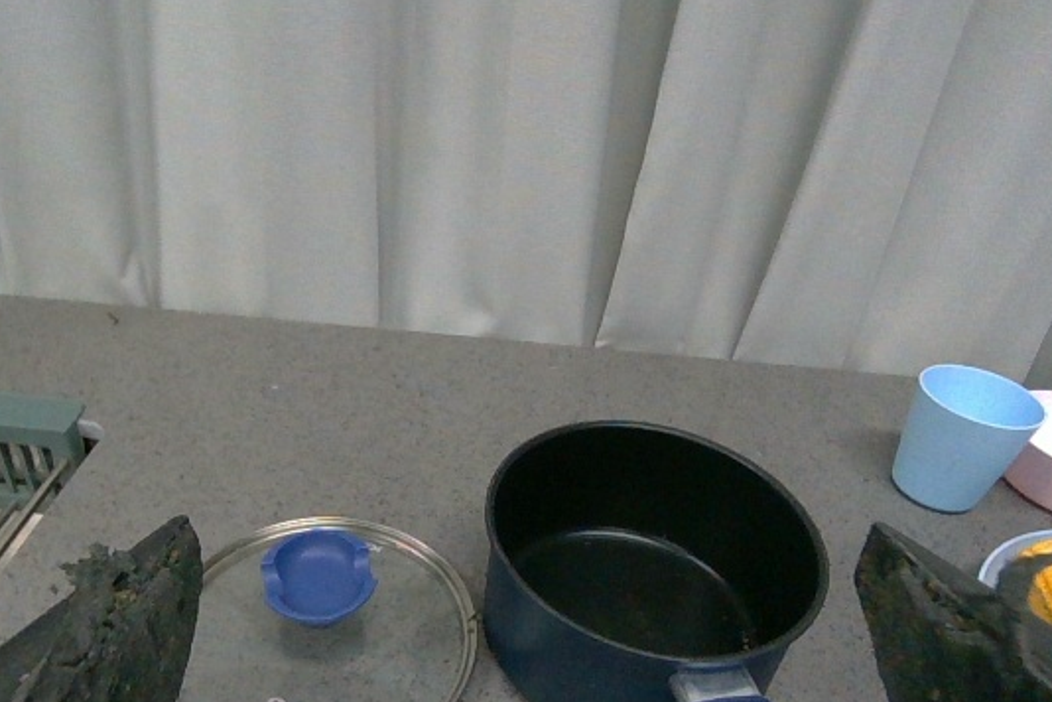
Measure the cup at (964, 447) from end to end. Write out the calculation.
Real span ≈ 10.3 cm
Opposite edges: (944, 510), (989, 374)
Apparent span = √((989 - 944)² + (510 - 374)²) = 143 px
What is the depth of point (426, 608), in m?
0.448
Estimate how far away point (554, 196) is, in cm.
63.0
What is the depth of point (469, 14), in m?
0.572
